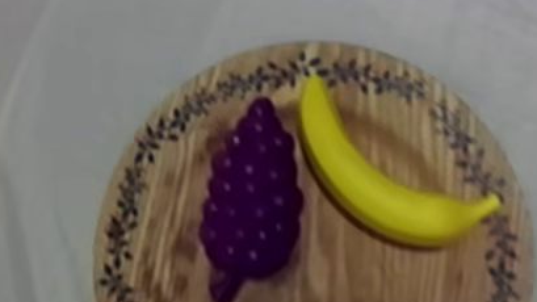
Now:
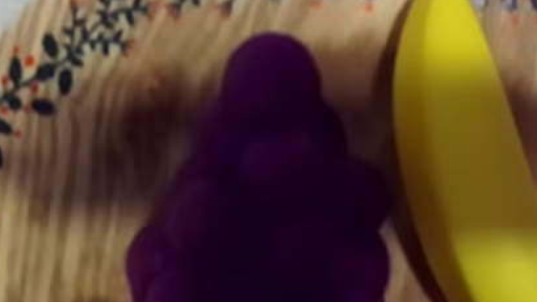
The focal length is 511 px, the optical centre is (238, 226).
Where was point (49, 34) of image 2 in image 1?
[176, 108]
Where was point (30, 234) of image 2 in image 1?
[164, 192]
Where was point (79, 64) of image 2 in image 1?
[188, 120]
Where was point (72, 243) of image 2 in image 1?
[182, 195]
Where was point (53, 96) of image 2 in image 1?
[177, 133]
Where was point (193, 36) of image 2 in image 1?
[231, 108]
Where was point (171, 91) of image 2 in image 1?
[223, 128]
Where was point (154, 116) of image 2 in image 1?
[217, 138]
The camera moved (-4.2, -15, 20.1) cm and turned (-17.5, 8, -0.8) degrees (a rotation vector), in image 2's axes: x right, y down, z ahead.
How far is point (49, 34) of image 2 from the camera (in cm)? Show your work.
Same point in image 1: (176, 108)
Lens distortion: too large to triangulate
Depth: about 14.2 cm
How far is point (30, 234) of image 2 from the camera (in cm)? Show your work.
Same point in image 1: (164, 192)
Lens distortion: too large to triangulate
Depth: about 15.8 cm
